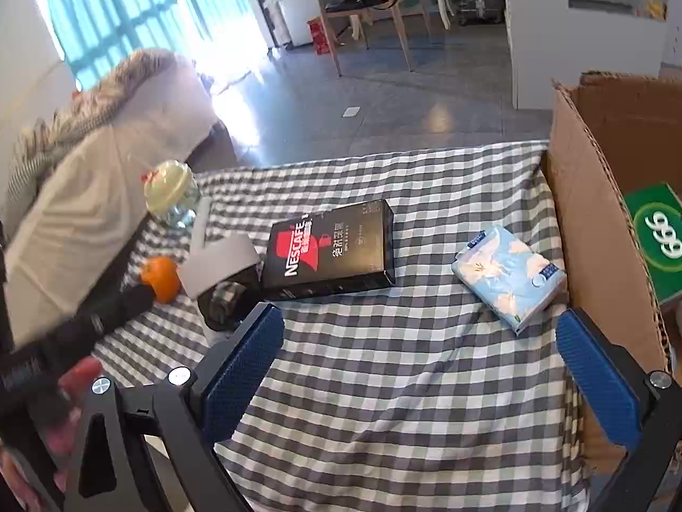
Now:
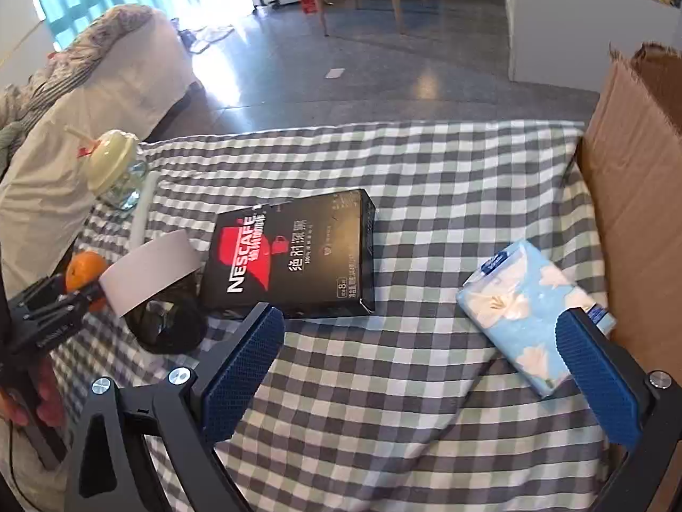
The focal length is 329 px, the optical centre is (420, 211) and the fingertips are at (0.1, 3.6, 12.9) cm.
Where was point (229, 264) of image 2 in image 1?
[285, 257]
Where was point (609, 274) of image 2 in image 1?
[565, 246]
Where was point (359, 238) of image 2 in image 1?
[383, 234]
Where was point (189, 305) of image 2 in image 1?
[253, 288]
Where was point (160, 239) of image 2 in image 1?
[227, 239]
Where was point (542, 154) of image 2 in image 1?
[514, 166]
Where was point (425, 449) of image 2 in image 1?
[433, 378]
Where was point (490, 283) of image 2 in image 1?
[474, 254]
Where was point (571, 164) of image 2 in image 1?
[536, 170]
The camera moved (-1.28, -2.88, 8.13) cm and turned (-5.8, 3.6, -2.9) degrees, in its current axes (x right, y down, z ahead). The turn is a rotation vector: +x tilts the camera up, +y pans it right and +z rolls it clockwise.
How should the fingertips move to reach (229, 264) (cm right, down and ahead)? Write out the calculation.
Match in image 1: (285, 257)
Lens distortion: too large to triangulate
Depth ≈ 19.2 cm
Right of the camera ≈ -12.9 cm
Down from the camera ≈ 3.6 cm
From the fingertips = (right, down, depth) − fingertips = (-12.9, 3.6, 19.2) − (0.1, 3.6, 12.9) = (-13.0, 0.0, 6.3) cm
Between the fingers? no
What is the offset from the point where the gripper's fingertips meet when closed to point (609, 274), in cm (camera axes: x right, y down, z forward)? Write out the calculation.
Match in image 1: (565, 246)
Lens distortion: too large to triangulate
Depth ≈ 16.9 cm
Right of the camera ≈ 11.2 cm
Down from the camera ≈ 3.7 cm
From the fingertips = (right, down, depth) − fingertips = (11.2, 3.7, 16.9) − (0.1, 3.6, 12.9) = (11.1, 0.1, 4.0) cm
Between the fingers? no
